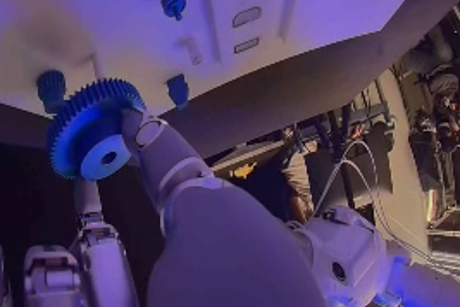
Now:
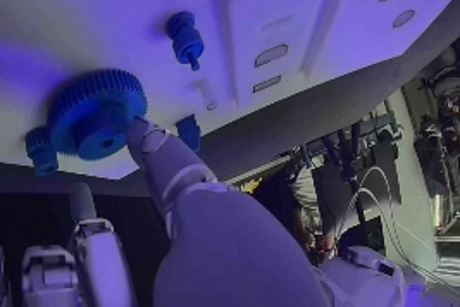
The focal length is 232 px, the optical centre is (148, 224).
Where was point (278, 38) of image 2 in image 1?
[251, 1]
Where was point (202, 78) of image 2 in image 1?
[188, 36]
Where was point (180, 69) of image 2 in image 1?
[168, 25]
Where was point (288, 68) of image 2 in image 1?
[265, 31]
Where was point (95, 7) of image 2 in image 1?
out of view
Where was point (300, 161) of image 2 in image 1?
[293, 146]
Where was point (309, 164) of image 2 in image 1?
[302, 149]
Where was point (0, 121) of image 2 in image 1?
[17, 62]
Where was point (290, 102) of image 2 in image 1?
[274, 71]
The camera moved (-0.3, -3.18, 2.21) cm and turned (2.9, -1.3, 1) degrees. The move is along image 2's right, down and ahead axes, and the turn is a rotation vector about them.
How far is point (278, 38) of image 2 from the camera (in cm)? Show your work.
In image 1: (251, 1)
Lens distortion: too large to triangulate
Estimated depth: about 10.4 cm
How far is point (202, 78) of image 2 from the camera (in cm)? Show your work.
In image 1: (188, 36)
Lens distortion: too large to triangulate
Estimated depth: about 14.1 cm
